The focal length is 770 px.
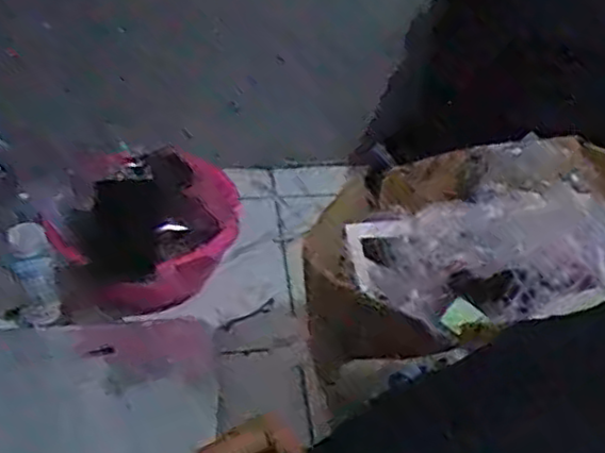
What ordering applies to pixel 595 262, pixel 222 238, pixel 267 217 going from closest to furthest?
pixel 595 262 < pixel 222 238 < pixel 267 217

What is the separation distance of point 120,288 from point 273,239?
0.230m

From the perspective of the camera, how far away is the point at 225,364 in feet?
2.998

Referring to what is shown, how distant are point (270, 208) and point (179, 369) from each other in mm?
270

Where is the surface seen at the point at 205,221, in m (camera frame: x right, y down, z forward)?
(-0.111, -0.005, 0.886)

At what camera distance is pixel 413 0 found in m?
0.704

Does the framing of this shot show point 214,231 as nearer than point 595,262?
No

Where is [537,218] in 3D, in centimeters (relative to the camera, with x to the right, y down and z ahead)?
(20.5, -0.7, 66.9)

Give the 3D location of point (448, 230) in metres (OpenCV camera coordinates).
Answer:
(0.128, 0.003, 0.671)

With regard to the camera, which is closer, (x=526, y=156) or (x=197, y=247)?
(x=526, y=156)

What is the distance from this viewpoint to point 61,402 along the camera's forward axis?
0.902 metres

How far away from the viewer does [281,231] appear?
105.5 cm

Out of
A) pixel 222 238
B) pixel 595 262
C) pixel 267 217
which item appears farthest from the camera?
pixel 267 217

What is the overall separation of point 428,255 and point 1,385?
0.526m

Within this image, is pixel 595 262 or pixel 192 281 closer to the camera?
pixel 595 262

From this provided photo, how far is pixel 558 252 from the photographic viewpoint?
25.41 inches

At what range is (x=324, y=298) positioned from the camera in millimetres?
629

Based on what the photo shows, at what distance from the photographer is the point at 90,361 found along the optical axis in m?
0.888

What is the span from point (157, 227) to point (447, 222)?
1.188ft

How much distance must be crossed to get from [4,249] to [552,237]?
1.847ft

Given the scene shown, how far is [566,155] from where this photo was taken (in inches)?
30.09

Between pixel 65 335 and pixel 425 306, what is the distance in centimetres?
44.4

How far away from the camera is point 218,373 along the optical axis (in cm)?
91.0
